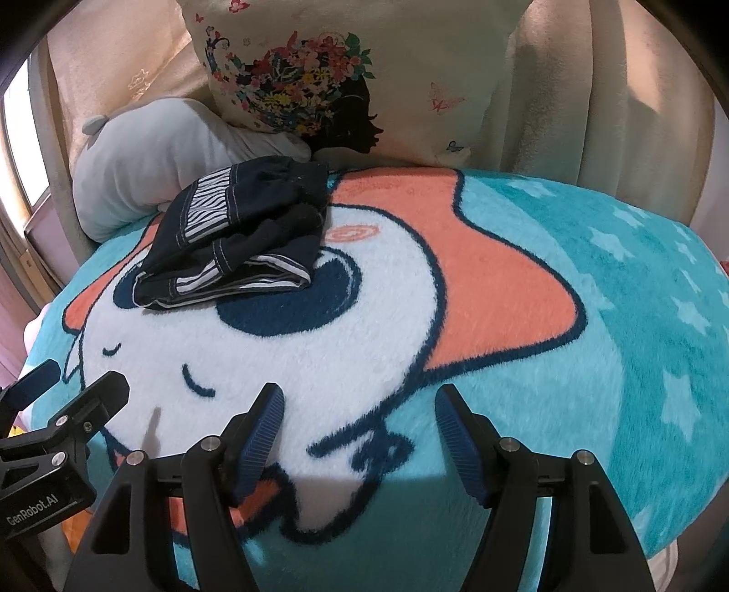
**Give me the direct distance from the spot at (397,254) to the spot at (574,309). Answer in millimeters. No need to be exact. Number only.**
130

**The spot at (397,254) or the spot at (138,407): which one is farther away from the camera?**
spot at (397,254)

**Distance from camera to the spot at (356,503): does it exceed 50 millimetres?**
yep

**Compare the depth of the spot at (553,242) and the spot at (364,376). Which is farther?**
spot at (553,242)

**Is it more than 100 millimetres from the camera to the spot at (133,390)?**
yep

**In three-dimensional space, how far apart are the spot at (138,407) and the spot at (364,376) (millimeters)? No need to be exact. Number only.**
144

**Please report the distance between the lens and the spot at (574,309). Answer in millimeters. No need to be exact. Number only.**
144

